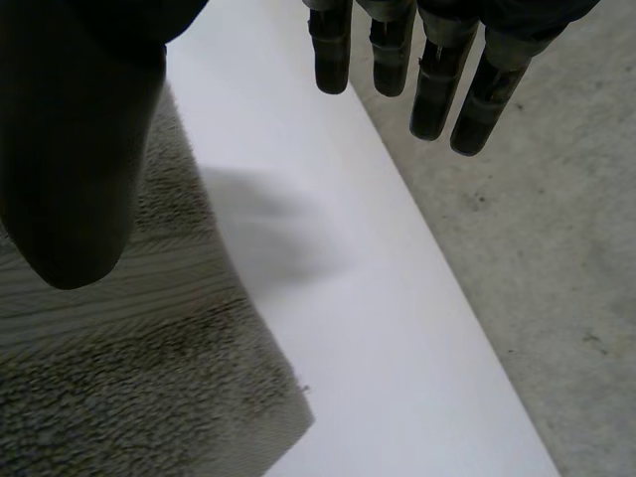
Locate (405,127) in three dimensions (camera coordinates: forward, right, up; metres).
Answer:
(0.548, 0.128, 0.151)

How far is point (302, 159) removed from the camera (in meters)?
0.339

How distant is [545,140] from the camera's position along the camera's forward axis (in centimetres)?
45.9

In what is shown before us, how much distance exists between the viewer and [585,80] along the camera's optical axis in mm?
433

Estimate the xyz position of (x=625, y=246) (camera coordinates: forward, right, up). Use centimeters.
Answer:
(42.4, 34.0, -1.3)

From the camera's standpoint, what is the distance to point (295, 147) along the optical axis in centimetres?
34.0

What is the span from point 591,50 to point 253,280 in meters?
0.462

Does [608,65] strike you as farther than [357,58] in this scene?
No

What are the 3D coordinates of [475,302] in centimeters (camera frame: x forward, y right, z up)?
(51.3, 21.2, -8.9)

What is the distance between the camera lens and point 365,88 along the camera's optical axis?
0.577m

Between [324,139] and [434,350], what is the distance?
9.15 inches

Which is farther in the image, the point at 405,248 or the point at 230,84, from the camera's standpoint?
the point at 405,248

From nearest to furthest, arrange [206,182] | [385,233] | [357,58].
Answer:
[206,182], [385,233], [357,58]

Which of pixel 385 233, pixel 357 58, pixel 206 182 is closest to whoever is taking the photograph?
pixel 206 182

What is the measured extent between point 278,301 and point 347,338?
6.5cm

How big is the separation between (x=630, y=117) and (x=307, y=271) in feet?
1.325

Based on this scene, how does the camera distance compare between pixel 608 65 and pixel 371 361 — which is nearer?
pixel 371 361

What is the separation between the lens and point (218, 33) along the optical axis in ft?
1.100

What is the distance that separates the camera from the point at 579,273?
1.471ft

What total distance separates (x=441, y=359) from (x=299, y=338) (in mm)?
200

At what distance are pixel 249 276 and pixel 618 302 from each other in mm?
433

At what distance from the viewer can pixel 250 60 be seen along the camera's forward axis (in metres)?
0.358

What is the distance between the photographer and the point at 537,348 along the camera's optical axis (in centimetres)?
47.8
